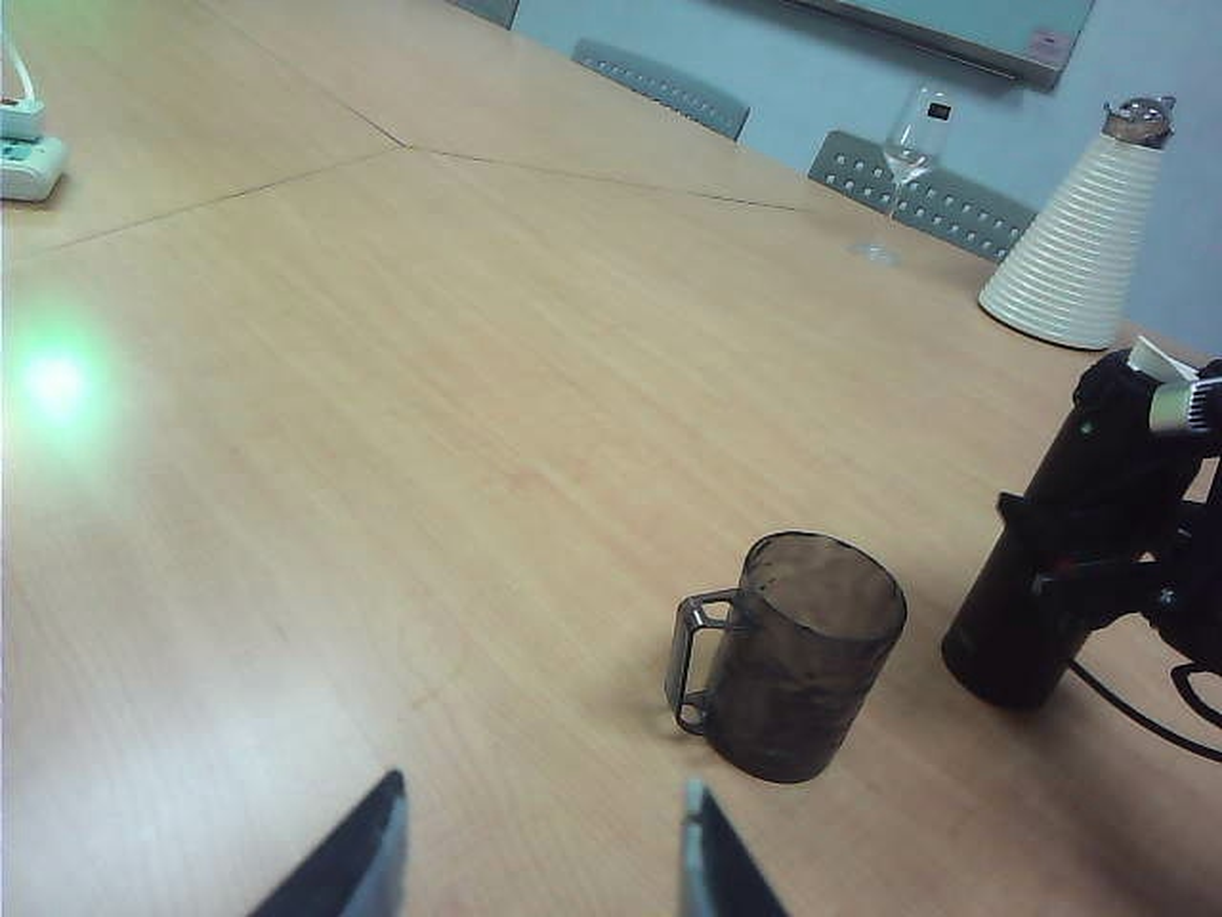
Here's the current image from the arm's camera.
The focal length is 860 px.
Looking at the picture, what's the actual width of the cup? Roughly is fine. Answer in a sentence.
=> Side to side, the width of the cup is about 0.09 m.
Give me the depth of the cup. Roughly is fine. Answer in a sentence.
=> The photo places the cup at a depth of 0.37 m.
